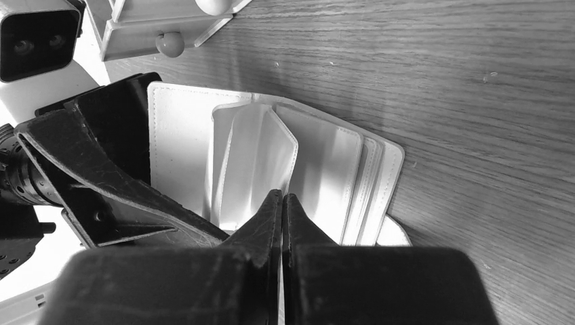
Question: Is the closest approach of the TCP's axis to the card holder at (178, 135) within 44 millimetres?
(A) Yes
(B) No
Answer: B

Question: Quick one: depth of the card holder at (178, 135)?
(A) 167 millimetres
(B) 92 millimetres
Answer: A

